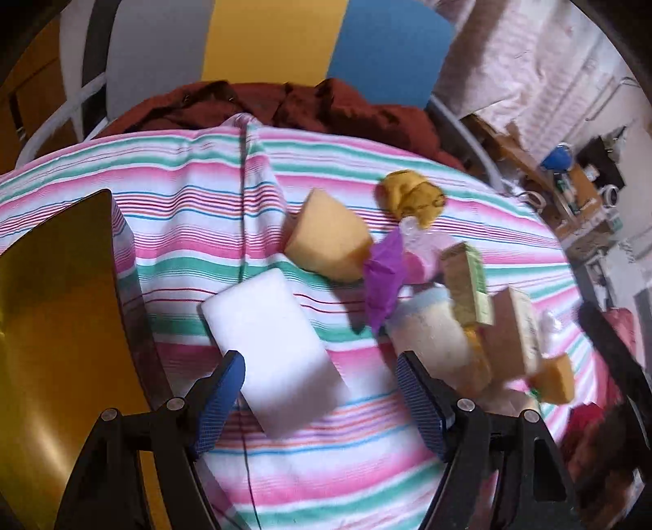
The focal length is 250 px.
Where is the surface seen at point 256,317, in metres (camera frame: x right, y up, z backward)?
(-0.039, -0.020, -0.149)

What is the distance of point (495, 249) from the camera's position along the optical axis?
11.98 inches

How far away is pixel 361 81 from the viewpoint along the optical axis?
1.900 ft

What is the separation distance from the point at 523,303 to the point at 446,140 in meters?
0.68

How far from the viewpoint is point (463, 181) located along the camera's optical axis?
34.0cm

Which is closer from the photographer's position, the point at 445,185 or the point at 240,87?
the point at 445,185

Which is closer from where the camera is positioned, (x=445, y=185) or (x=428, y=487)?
(x=428, y=487)

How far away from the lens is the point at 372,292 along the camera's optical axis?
0.558ft

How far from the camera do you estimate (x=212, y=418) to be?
0.07 m

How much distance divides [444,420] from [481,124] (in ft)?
3.22

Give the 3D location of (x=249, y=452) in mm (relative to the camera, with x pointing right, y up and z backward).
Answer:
(-45, -105, -128)

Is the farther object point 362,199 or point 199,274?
point 362,199

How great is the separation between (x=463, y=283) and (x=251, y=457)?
20.2 centimetres

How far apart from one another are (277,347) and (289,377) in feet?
0.06

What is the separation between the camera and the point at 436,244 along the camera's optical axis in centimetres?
21.9

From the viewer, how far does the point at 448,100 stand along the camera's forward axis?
0.65m

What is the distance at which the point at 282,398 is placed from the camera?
0.445ft

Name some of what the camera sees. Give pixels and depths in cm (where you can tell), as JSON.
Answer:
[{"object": "white block", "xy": [269, 347], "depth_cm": 14.4}, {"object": "gold box", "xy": [61, 294]}]
